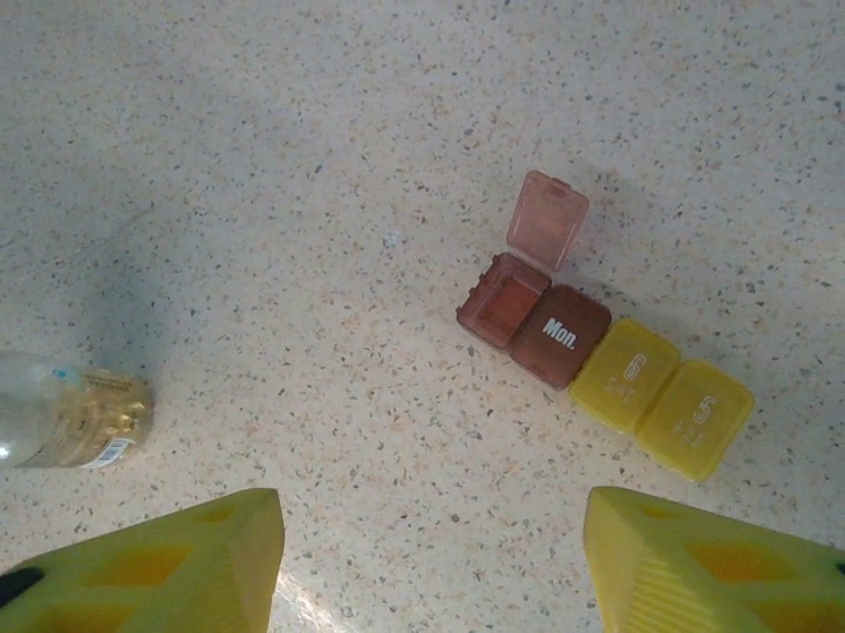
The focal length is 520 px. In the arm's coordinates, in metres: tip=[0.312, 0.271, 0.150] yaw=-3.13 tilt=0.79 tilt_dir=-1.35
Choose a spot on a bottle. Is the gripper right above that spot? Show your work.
Bottle: at (66, 416)
Going straight down, the gripper lands at: (499, 495)
Gap right in the image ≈ -0.182 m
Gap up in the image ≈ 0.034 m
Image right, in the arm's axes = (cos(yaw), sin(yaw)) = (cos(-3.13), sin(-3.13)) = (-1.000, -0.012)
Image up, in the arm's axes = (-sin(yaw), cos(yaw)) = (0.012, -1.000)
Move = gap right × image right + gap up × image up = -0.182 × (-1.000, -0.012) + 0.034 × (0.012, -1.000) = (0.182, -0.032) m
Target = tip + move = (0.312, 0.271) + (0.182, -0.032) = (0.494, 0.239) m
Length of the move = √(0.182² + (-0.032)²) = 0.185 m
Lined up (within 0.02 m)? 0.185 ≥ 0.02, so no
